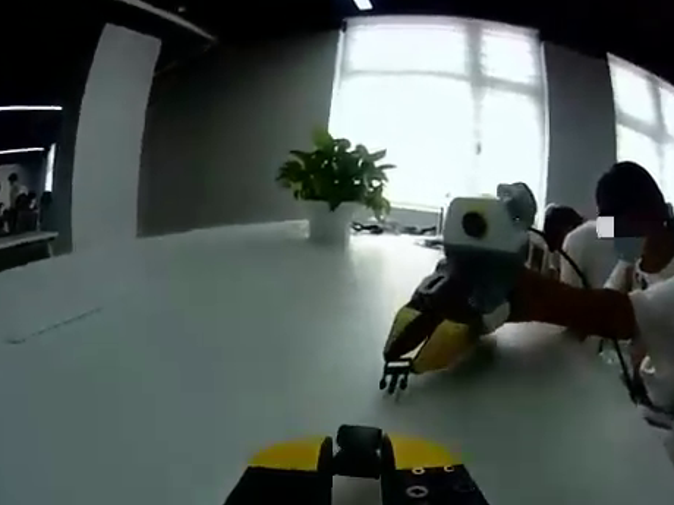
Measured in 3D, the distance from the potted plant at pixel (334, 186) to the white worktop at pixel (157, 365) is 780mm.
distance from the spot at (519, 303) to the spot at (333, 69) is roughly 2587mm
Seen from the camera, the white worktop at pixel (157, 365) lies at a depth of 192mm.
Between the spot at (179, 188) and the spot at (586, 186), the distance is 3563mm.
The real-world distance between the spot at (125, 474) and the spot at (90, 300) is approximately 298mm.
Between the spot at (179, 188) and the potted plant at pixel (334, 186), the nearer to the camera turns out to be the potted plant at pixel (334, 186).
